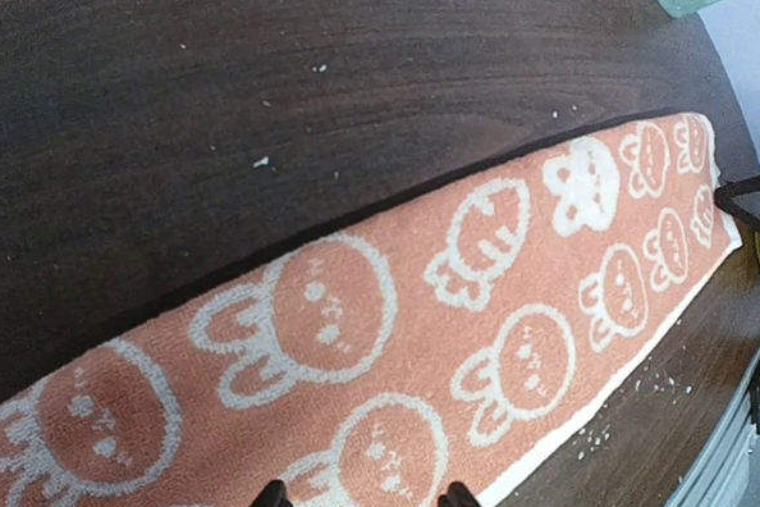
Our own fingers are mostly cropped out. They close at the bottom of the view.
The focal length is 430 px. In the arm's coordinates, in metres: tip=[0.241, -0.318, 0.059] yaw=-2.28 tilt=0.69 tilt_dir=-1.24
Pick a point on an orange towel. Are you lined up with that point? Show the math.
Orange towel: pixel (434, 343)
Going straight down, the gripper lands at: (316, 460)
Offset right in the picture ≈ 0.044 m
Offset up in the picture ≈ 0.038 m
Picture right, in the arm's axes = (cos(yaw), sin(yaw)) = (cos(-2.28), sin(-2.28)) = (-0.651, -0.759)
Picture up, in the arm's axes = (-sin(yaw), cos(yaw)) = (0.759, -0.651)
Move = offset right * picture right + offset up * picture up = 0.044 * (-0.651, -0.759) + 0.038 * (0.759, -0.651) = (0.000, -0.058) m
New position = tip + move = (0.241, -0.318) + (0.000, -0.058) = (0.241, -0.376) m
Length of the move = sqrt(0.000^2 + (-0.058)^2) = 0.058 m
Lined up (within 0.02 m)? 0.058 >= 0.02, so no
